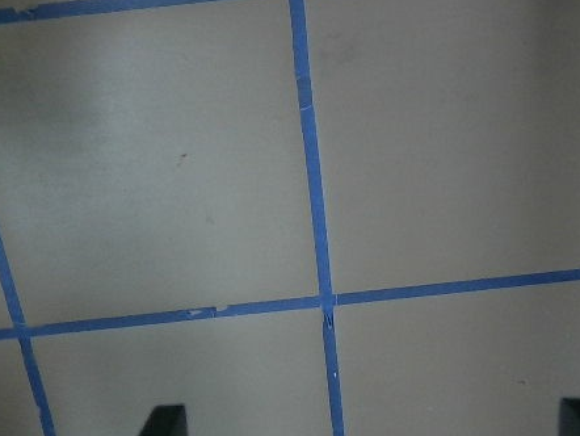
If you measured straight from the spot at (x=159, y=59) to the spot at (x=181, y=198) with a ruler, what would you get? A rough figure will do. 0.10 meters
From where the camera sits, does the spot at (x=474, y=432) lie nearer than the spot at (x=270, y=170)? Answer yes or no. No
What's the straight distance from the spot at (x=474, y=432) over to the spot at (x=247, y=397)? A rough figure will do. 0.20 meters
